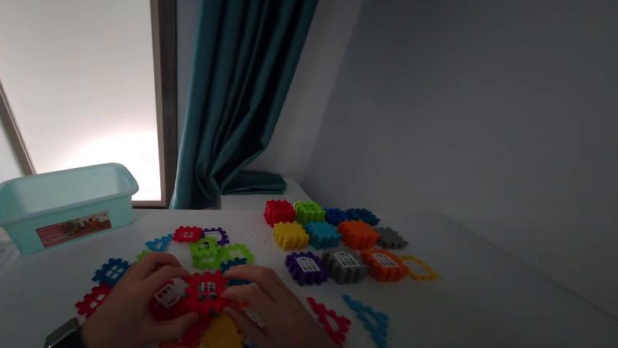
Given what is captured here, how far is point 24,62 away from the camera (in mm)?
586

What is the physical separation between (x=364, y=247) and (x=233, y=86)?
70.9 centimetres

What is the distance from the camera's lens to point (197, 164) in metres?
0.96

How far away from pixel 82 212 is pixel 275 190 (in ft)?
2.81

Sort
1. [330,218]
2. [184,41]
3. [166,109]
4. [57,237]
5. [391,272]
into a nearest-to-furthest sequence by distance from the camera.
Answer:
[57,237] < [391,272] < [330,218] < [184,41] < [166,109]

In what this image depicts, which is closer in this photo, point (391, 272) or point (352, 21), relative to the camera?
point (391, 272)

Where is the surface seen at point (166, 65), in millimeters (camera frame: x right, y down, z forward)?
(-506, -556, 741)

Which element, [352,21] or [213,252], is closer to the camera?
[213,252]

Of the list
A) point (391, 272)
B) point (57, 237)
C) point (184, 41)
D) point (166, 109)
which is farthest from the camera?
point (166, 109)

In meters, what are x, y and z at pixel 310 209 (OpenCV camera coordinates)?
(-0.003, 0.100, 0.592)

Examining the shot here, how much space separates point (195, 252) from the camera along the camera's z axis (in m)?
0.42

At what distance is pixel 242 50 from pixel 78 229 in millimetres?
812

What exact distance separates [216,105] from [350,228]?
0.64 metres

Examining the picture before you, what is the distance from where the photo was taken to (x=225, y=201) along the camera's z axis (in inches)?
41.01

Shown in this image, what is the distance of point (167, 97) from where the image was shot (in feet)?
2.75

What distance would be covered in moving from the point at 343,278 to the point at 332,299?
47 mm

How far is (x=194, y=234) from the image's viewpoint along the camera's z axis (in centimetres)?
45.6

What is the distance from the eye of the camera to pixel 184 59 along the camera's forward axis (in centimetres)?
74.5

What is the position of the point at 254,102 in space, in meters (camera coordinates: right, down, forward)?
(-0.173, -0.334, 0.825)

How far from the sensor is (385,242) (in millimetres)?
606

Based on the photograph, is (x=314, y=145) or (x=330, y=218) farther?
(x=314, y=145)

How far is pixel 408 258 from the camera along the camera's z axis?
599 millimetres

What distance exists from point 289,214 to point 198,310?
0.30 meters
